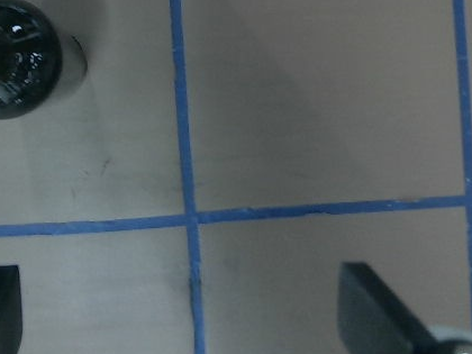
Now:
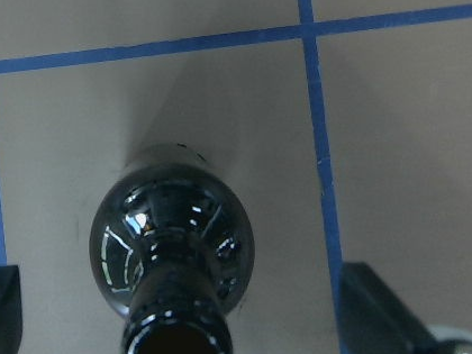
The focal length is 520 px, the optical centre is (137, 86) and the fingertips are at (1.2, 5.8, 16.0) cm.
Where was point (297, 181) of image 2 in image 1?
[156, 65]
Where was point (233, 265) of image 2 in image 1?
[36, 70]
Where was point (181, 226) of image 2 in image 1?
[1, 26]
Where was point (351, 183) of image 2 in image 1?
[199, 69]
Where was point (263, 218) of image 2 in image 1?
[125, 92]
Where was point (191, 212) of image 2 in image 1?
[12, 26]
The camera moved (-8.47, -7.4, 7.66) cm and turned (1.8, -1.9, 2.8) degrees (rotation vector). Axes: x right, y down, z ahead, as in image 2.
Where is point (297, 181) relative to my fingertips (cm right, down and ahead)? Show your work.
In image 1: (156, 65)
Lens distortion: small
With the camera's turn undone = (156, 65) rotated by (-1.8, 1.9, -2.8) degrees = (173, 80)
Disparity in x = 173 - 297 = -124 px
Pixels from centre = 173 - 137 = 36 px
Depth = (focal length · move right - pixels from centre · move ahead) / disparity = (520 · (-8.47) - 36 · 7.66) / (-124) = (-4404.4 - 275.76) / (-124) = -4680.16 / (-124) = 37.7 cm
Right of the camera = (x - centre x) · depth / focal length = (297 - 137) · 37.7 / 520 = 11.6 cm
Down from the camera = (y - centre y) · depth / focal length = (181 - 86) · 37.7 / 520 = 6.9 cm
Offset = (right, down, depth) - fingertips = (11.6, 6.9, 37.7) - (1.2, 5.8, 16.0) = (10.4, 1.1, 21.7) cm
Between the fingers? no
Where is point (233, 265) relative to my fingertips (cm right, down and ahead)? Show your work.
In image 1: (36, 70)
Lens distortion: small
With the camera's turn undone = (36, 70) rotated by (-1.8, 1.9, -2.8) degrees = (54, 91)
Disparity in x = 54 - 233 = -179 px
Pixels from centre = 54 - 137 = -83 px
Depth = (focal length · move right - pixels from centre · move ahead) / disparity = (520 · (-8.47) - (-83) · 7.66) / (-179) = (-4404.4 - (-635.78)) / (-179) = -3768.62 / (-179) = 21.1 cm
Right of the camera = (x - centre x) · depth / focal length = (233 - 137) · 21.1 / 520 = 3.9 cm
Down from the camera = (y - centre y) · depth / focal length = (265 - 86) · 21.1 / 520 = 7.3 cm
Offset = (right, down, depth) - fingertips = (3.9, 7.3, 21.1) - (1.2, 5.8, 16.0) = (2.7, 1.5, 5.1) cm
Between the fingers? no
